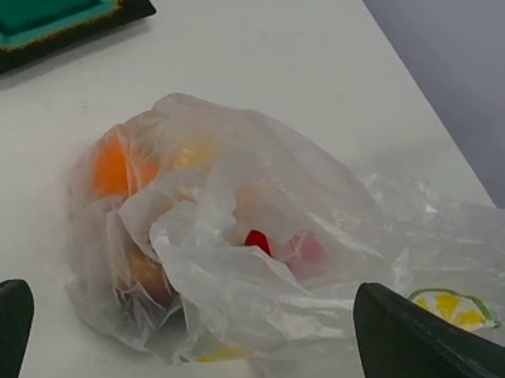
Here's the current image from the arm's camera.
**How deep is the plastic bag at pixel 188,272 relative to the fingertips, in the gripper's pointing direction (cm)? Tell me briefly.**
10.5 cm along the approach axis.

